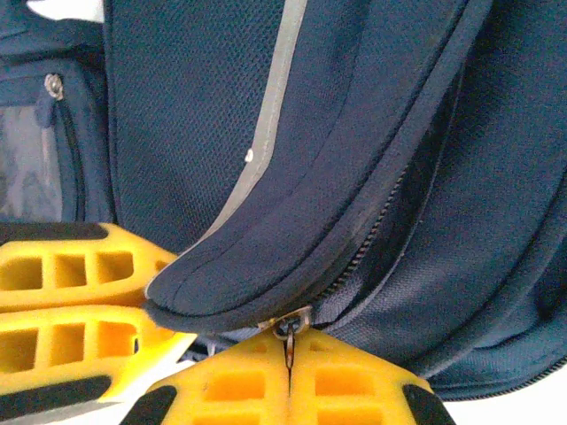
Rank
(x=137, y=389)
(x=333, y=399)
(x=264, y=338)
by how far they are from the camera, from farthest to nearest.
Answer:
(x=137, y=389)
(x=264, y=338)
(x=333, y=399)

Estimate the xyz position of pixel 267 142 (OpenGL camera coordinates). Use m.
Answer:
(-0.006, 0.025, -0.117)

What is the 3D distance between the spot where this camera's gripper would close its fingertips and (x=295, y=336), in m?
0.01

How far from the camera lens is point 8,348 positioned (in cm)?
8.9

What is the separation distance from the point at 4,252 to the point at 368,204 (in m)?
0.10

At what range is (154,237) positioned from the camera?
0.16 m

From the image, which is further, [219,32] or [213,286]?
[219,32]

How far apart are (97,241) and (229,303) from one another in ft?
0.18

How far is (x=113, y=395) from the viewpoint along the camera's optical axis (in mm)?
94

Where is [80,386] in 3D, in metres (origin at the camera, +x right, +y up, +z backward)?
(-0.052, -0.043, -0.088)

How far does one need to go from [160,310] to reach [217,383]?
1.26 inches

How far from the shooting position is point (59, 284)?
0.10 m

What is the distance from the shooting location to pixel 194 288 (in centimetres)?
8.9

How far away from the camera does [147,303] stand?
98 mm

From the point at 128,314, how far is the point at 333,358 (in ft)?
0.20

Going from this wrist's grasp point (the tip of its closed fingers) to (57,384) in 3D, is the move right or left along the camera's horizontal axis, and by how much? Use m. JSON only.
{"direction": "left", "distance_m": 0.057}

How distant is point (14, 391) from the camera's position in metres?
0.08

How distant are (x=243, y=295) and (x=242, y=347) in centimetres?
1.2

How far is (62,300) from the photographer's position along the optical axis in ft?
0.31

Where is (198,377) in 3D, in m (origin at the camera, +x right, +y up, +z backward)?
(-0.016, -0.031, -0.066)

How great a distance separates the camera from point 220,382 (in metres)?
0.07

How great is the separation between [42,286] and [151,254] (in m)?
0.03

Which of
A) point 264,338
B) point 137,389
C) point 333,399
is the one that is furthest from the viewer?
point 137,389

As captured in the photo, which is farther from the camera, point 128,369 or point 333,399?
point 128,369

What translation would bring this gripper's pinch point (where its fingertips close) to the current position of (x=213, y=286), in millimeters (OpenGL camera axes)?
(-18, 18, 7)

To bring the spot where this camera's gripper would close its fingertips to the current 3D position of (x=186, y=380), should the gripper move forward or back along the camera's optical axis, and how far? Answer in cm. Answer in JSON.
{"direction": "back", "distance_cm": 2.8}

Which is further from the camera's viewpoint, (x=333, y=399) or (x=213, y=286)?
(x=213, y=286)
